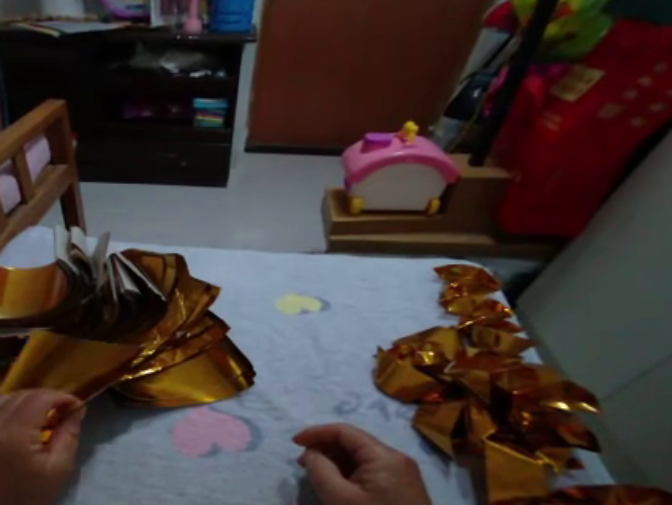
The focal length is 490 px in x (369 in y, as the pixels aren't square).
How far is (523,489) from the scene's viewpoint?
0.395 meters

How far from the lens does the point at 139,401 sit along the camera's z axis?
398 mm

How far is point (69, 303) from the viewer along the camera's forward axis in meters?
0.430

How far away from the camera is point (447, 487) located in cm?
41.1

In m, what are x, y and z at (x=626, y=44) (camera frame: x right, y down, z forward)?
(0.462, -0.464, 1.115)

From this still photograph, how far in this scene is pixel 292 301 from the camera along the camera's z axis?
0.588 m

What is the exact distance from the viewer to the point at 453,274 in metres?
0.698

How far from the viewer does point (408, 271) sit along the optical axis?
689 millimetres

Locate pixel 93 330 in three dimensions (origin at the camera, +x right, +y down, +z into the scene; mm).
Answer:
(-229, 99, 427)

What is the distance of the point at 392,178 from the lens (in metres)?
1.252

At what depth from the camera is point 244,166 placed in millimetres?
2543

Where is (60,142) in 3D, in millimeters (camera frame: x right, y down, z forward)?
(-628, -350, 1055)
